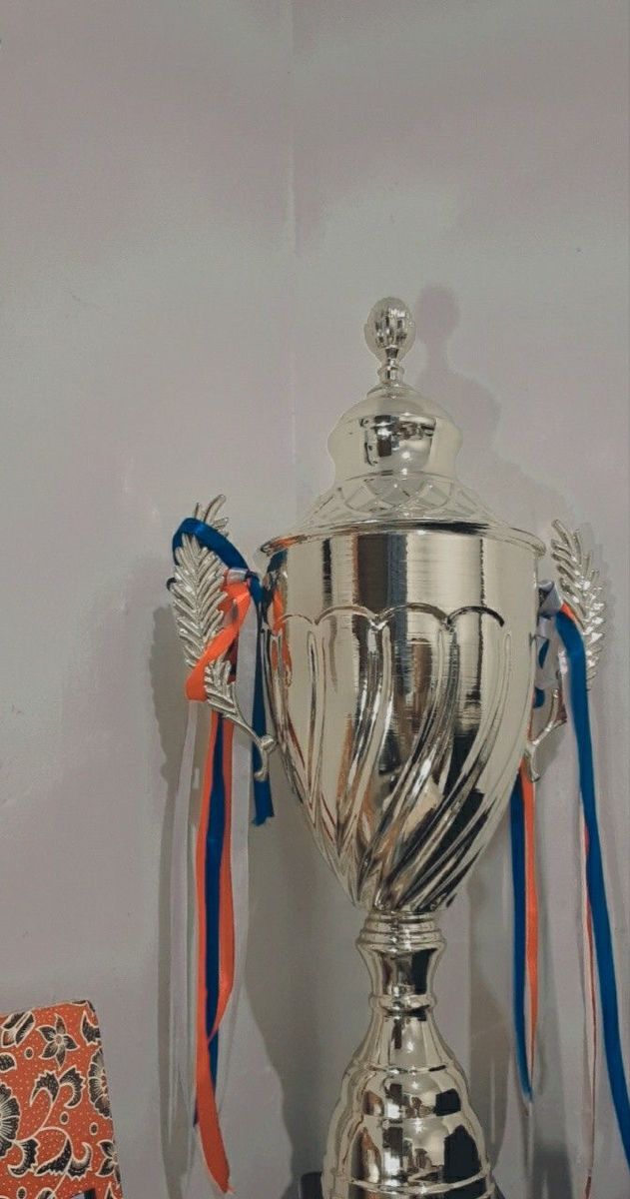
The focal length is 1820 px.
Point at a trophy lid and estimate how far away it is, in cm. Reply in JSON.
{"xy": [396, 455], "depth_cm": 112.1}
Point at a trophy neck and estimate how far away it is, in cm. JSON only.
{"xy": [401, 960], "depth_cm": 109.6}
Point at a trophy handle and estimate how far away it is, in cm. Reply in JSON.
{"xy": [210, 619], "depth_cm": 111.4}
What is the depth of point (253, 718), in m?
1.196
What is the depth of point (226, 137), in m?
1.276
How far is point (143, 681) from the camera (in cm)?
113.9
